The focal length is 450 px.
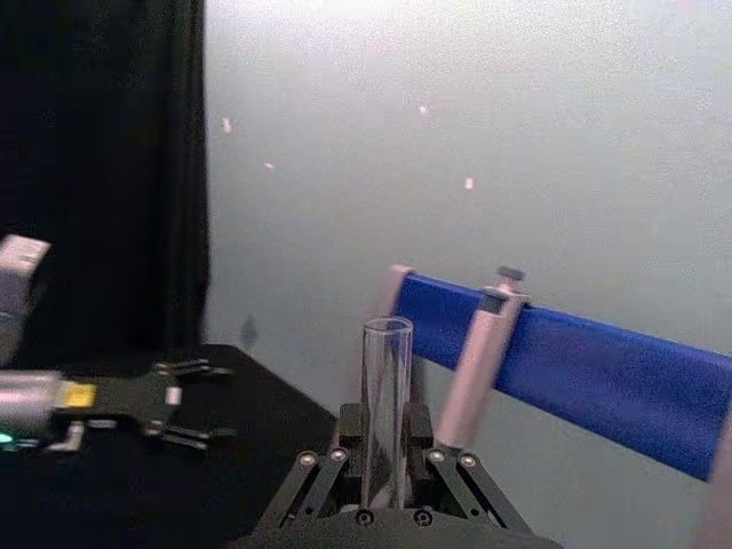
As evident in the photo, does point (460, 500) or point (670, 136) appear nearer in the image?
point (460, 500)

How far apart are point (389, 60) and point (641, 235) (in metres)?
0.376

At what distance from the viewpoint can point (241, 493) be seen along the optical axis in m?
0.496

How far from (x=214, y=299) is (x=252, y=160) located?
1.126 ft

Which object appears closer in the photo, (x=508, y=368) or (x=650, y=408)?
(x=650, y=408)

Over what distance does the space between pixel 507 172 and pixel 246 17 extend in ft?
2.124

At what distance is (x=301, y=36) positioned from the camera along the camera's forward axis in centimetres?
71.7

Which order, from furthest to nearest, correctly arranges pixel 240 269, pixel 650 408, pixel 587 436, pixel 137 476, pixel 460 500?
1. pixel 240 269
2. pixel 137 476
3. pixel 587 436
4. pixel 650 408
5. pixel 460 500

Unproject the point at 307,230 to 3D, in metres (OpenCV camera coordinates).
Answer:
(-0.092, -0.073, 0.738)

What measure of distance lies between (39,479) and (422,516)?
0.555 metres

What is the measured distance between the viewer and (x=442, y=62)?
0.519 meters

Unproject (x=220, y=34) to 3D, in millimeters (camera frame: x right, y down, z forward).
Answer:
(-295, -496, 922)

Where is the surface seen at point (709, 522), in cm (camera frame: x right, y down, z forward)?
(17.9, 12.8, 23.1)

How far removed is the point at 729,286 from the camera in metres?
0.332

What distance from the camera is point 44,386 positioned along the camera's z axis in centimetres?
37.4

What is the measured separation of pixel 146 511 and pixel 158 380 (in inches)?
5.71

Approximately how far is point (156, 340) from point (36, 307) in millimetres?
251

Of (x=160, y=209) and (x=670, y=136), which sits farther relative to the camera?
(x=160, y=209)

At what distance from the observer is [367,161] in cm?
62.1

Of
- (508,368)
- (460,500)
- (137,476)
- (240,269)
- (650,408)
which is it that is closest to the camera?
(460,500)

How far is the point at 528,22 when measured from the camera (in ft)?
1.438

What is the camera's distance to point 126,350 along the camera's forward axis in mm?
1011

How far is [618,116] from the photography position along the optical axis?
1.260 ft
